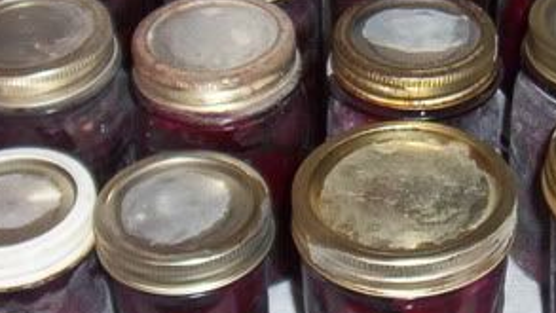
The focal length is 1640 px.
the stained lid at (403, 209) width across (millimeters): 88
